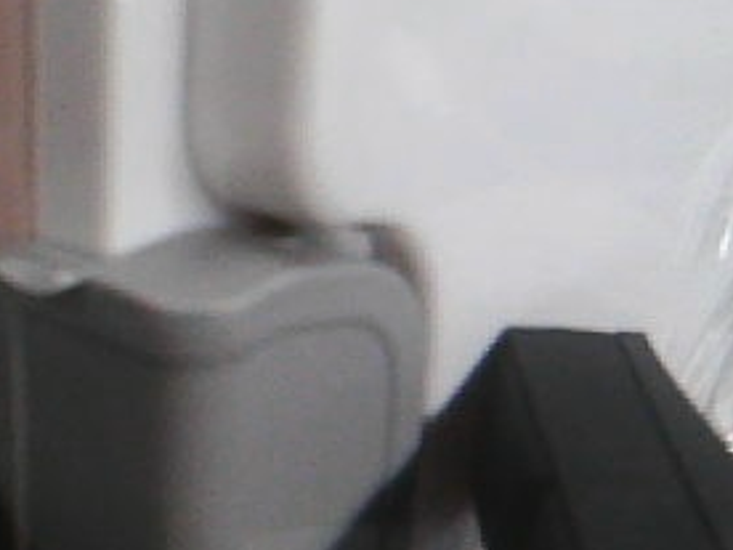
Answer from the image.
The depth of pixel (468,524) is 12 centimeters.
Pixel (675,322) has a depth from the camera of 17 centimeters.
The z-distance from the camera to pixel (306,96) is 9 centimeters.
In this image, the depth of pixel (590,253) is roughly 12 centimeters.
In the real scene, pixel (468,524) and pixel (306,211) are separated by 4 centimeters, point to point.
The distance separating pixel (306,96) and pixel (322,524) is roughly 3 centimeters.
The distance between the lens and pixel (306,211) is 10 centimeters.
